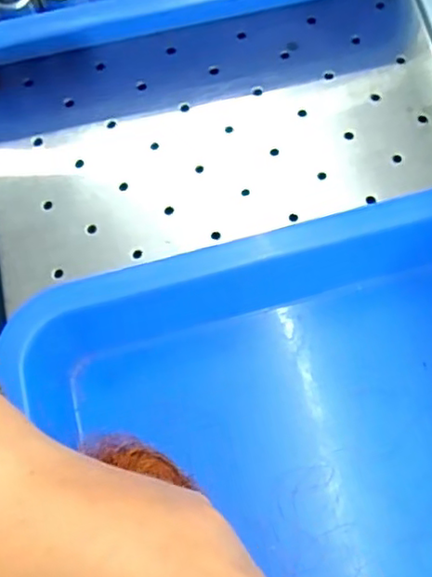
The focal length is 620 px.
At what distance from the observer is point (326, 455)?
0.260m

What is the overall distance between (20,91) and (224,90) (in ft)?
0.372

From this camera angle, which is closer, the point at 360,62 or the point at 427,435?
the point at 427,435

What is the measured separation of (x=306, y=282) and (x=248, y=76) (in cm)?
13.3

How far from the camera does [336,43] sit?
360 mm

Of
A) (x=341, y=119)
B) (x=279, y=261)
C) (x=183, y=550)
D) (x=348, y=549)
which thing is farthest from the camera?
(x=341, y=119)

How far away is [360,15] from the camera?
36.5 cm

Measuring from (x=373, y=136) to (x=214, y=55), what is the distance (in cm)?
10.0

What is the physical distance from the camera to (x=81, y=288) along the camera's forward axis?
0.909 ft

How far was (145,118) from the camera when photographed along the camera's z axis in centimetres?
35.0

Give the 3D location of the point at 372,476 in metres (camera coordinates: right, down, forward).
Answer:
(0.067, 0.081, 0.254)

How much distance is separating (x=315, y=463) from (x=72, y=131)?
218 millimetres

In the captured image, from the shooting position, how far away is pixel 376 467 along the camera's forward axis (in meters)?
0.257

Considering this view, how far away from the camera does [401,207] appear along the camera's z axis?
27.5 cm

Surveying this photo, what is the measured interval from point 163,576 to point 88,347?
0.151 meters

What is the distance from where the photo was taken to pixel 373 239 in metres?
0.278

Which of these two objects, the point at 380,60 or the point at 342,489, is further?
the point at 380,60

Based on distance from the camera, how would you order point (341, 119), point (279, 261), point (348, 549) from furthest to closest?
point (341, 119)
point (279, 261)
point (348, 549)

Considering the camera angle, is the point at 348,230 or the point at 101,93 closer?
the point at 348,230

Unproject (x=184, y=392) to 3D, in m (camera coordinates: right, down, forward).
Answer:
(-0.014, 0.048, 0.280)

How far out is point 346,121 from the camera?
0.338 meters

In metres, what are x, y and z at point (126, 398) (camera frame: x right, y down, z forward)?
(-0.040, 0.051, 0.281)

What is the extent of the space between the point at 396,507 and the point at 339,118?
0.203 meters
